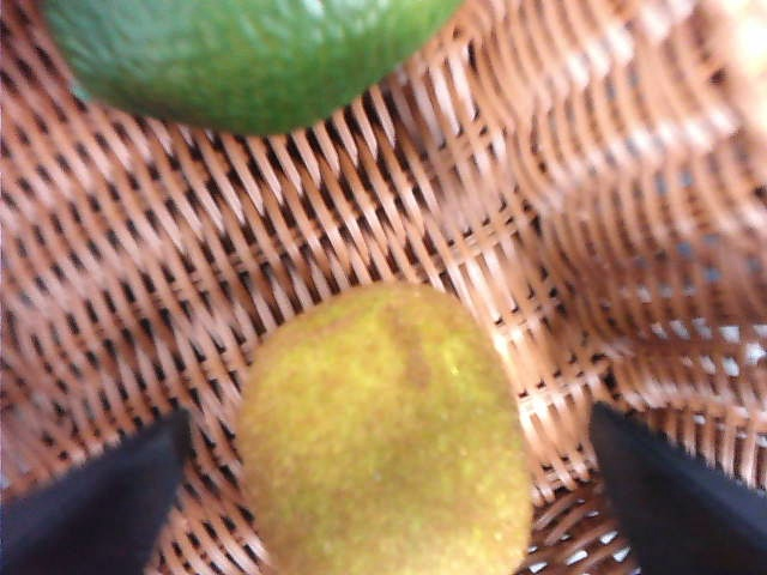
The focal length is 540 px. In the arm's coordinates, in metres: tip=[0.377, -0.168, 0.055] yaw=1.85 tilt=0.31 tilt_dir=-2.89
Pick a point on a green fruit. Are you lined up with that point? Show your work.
Green fruit: pixel (246, 54)
Where the gripper would land: (397, 419)
Offset right in the picture ≈ -0.025 m
Offset up in the picture ≈ 0.070 m
Picture right, in the arm's axes = (cos(yaw), sin(yaw)) = (cos(1.85), sin(1.85)) = (-0.276, 0.961)
Picture up, in the arm's axes = (-sin(yaw), cos(yaw)) = (-0.961, -0.276)
Move = offset right × picture right + offset up × picture up = -0.025 × (-0.276, 0.961) + 0.070 × (-0.961, -0.276) = (-0.060, -0.043) m
Goal = tip + move = (0.377, -0.168) + (-0.060, -0.043) = (0.317, -0.211) m
Length of the move = √((-0.060)² + (-0.043)²) = 0.074 m
Lined up (within 0.02 m)? 0.074 ≥ 0.02, so no
